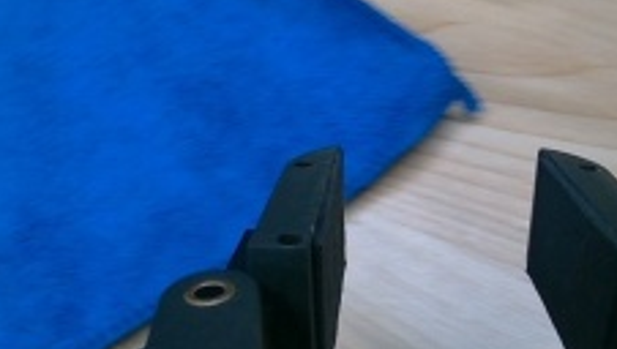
**Which sits closer to the camera, the surface at x=290, y=36 or the surface at x=380, y=189, in this frame?**
surface at x=380, y=189

**What's the length of the vector from the surface at x=36, y=53 to the surface at x=137, y=124, in cm?**
6.5

**what's the real distance the surface at x=399, y=241 to the surface at x=402, y=31
Report lengths in cm.**
8.0

**am i right that the surface at x=137, y=124 is further from camera than the surface at x=36, y=53**
No

**Find the distance between the surface at x=402, y=31 and the camera. Report lengths in cm.**
19.9

**Next: the surface at x=399, y=241 or the surface at x=31, y=34, which is closer to the camera?**
surface at x=399, y=241

